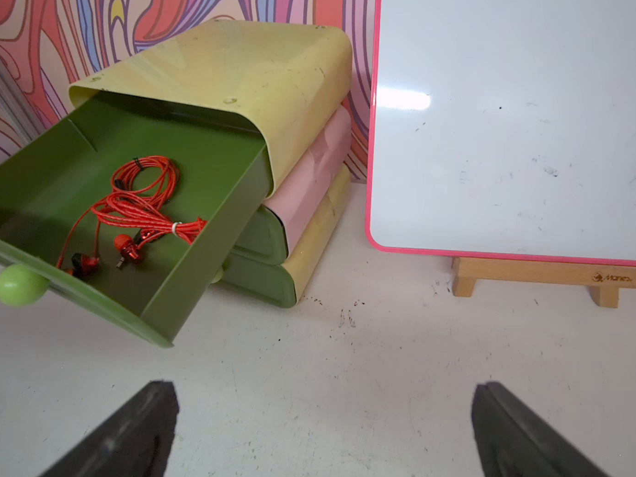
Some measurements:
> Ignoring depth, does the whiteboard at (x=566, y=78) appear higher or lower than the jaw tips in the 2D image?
higher
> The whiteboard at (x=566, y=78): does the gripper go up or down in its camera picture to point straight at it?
up
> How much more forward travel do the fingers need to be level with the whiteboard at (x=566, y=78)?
26.8 cm
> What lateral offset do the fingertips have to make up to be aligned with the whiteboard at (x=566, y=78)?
right by 22.9 cm
